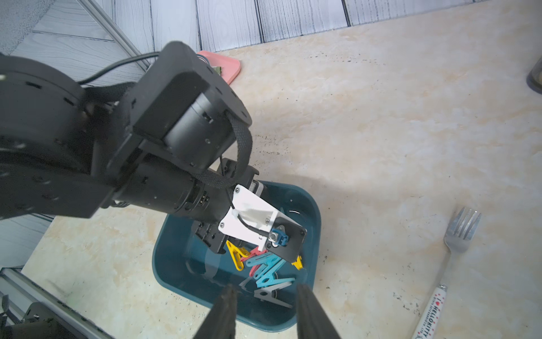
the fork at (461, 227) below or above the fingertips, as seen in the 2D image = Above
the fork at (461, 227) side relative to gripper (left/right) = Right
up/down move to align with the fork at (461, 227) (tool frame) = 0.07 metres down
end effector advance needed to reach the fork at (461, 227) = 0.12 metres
